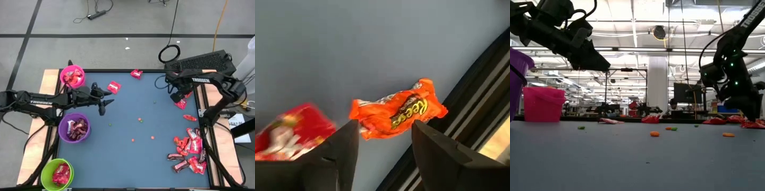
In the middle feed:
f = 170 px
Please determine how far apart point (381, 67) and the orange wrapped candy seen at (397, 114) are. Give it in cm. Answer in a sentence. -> Point (381, 67) and the orange wrapped candy seen at (397, 114) sit about 3.3 cm from each other.
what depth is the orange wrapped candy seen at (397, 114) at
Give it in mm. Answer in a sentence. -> The orange wrapped candy seen at (397, 114) is at a depth of 114 mm.
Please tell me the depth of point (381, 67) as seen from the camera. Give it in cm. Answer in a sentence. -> In this image, the depth of point (381, 67) is roughly 11.2 cm.
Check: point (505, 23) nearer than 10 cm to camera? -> No
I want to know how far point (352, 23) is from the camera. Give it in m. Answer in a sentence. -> Relative to the camera, point (352, 23) sits at a depth of 0.093 m.
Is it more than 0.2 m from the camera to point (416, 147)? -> No
